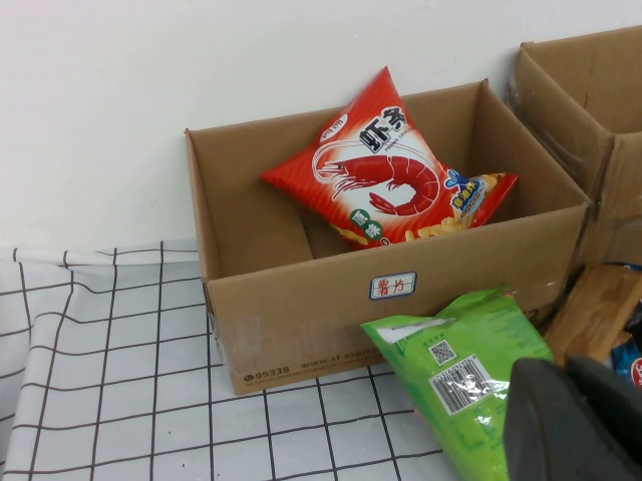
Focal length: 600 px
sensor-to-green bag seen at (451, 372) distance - 43 centimetres
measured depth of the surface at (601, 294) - 54 centimetres
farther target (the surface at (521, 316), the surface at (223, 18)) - The surface at (223, 18)
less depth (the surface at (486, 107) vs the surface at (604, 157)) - The surface at (604, 157)
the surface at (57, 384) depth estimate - 56 centimetres
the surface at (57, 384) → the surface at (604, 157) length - 51 centimetres
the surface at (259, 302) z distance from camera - 46 centimetres
